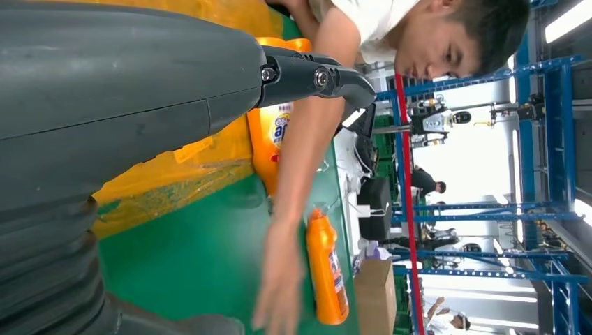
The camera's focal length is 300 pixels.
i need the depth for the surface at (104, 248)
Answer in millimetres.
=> about 286 mm
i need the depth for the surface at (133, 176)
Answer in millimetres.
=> about 322 mm
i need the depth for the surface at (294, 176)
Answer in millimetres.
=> about 468 mm
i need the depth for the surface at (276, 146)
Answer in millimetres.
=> about 503 mm
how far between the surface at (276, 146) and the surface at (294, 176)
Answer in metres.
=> about 0.069 m
